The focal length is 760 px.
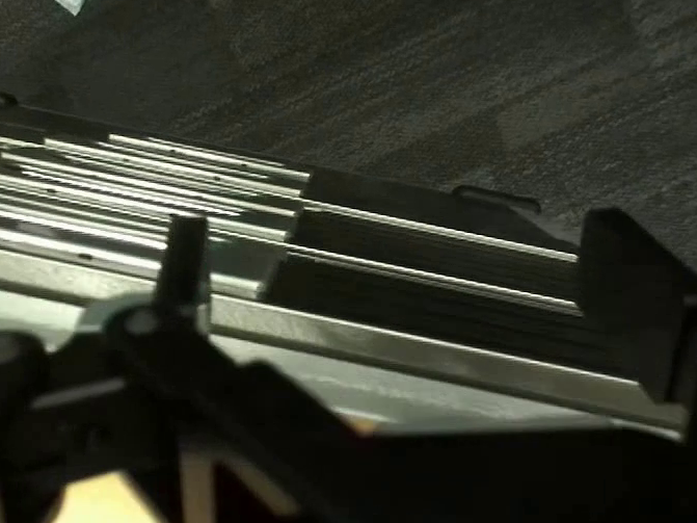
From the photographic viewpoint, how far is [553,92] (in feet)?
3.900

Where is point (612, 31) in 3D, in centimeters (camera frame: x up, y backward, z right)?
(34.9, -117.2, 39.8)

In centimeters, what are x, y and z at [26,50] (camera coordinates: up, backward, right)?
(34.1, -118.3, -52.0)

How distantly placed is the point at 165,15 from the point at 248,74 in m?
0.162

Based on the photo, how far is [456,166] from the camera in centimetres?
121.0

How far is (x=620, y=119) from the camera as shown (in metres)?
1.197

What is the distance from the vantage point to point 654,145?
3.955 feet

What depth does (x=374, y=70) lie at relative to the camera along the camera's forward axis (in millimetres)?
1183

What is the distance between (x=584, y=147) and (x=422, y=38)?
30.2cm

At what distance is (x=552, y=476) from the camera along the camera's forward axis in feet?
0.287

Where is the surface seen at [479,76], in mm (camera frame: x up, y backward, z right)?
(287, -1184, 201)

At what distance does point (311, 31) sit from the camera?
1.174m

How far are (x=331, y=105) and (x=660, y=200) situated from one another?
0.532 metres

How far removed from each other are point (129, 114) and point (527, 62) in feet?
2.071

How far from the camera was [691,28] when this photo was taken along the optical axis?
1.172 metres

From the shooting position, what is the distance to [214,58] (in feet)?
3.881

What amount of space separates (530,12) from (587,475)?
3.863ft

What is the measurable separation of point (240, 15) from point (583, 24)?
52.4 centimetres
